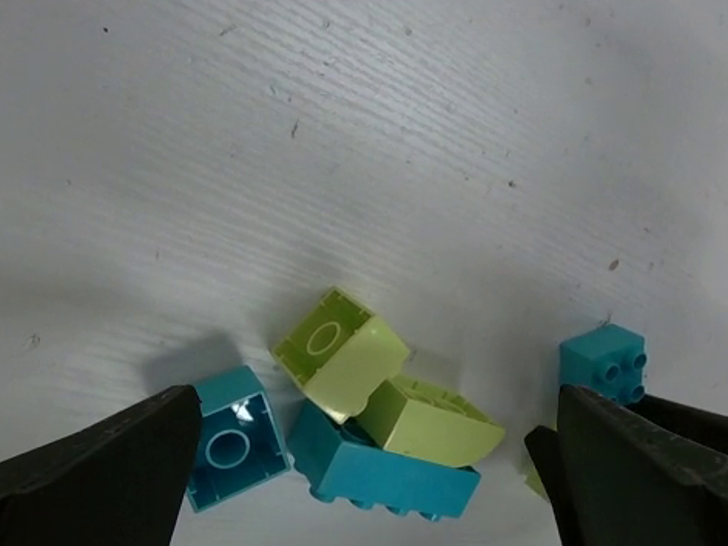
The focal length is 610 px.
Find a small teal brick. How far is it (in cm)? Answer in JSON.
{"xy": [241, 454], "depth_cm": 18.3}
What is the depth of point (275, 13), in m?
0.17
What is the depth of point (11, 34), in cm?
14.0
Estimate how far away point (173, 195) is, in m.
0.17
